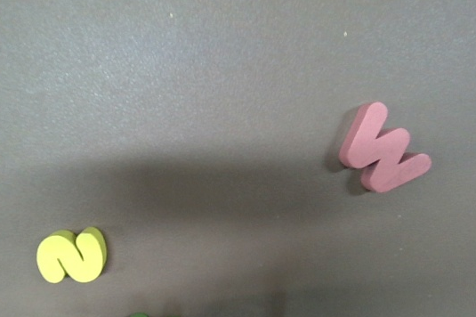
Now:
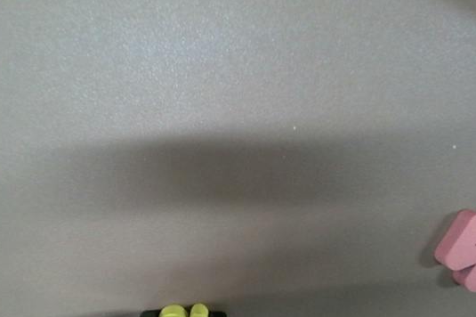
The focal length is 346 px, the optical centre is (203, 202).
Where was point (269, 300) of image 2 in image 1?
[168, 221]
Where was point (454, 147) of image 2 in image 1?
[345, 34]
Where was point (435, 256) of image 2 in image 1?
[340, 159]
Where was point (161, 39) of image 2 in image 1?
out of view
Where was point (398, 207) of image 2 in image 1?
[294, 106]
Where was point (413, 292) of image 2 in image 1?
[322, 202]
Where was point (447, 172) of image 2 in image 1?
[340, 64]
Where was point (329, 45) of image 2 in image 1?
out of view
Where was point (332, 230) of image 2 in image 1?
[227, 135]
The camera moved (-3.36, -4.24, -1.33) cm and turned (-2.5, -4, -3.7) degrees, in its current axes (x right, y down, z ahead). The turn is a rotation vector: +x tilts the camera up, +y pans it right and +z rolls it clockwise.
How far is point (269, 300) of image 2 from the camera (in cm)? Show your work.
In image 1: (168, 221)
Lens distortion: small
Corrected for the turn = (168, 221) rotated by (2.5, 4, 3.7) degrees = (192, 204)
Parallax in y = 204 − 300 = -96 px
Pixels from centre = 204 − 202 = 2 px
Depth = (focal length × move down − pixels from centre × move ahead) ÷ parallax = (346 × (-4.24) − 2 × (-1.33)) ÷ (-96) = (-1467.04 − (-2.66)) ÷ (-96) = -1464.38 ÷ (-96) = 15.3 cm
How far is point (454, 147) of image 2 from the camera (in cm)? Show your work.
In image 1: (345, 34)
Lens distortion: small
Corrected for the turn = (345, 34) rotated by (2.5, 4, 3.7) degrees = (390, 20)
Parallax in y = 20 − 147 = -127 px
Pixels from centre = 20 − 202 = -182 px
Depth = (focal length × move down − pixels from centre × move ahead) ÷ parallax = (346 × (-4.24) − (-182) × (-1.33)) ÷ (-127) = (-1467.04 − 242.06) ÷ (-127) = -1709.1 ÷ (-127) = 13.5 cm
